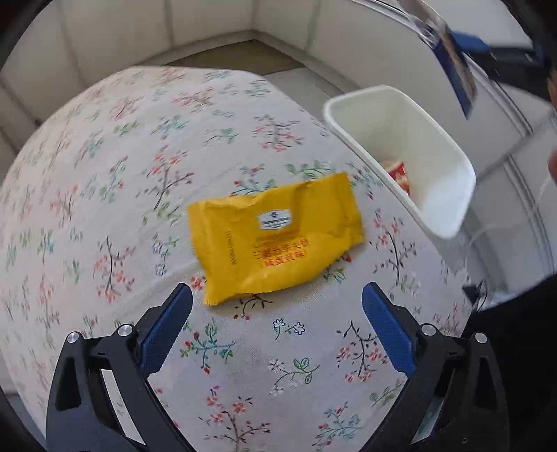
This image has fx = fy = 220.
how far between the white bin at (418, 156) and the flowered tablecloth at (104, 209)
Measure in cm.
48.6 cm.
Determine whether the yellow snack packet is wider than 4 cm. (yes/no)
Yes.
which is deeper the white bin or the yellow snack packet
The white bin.
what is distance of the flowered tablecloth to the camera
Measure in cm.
15.3 cm.
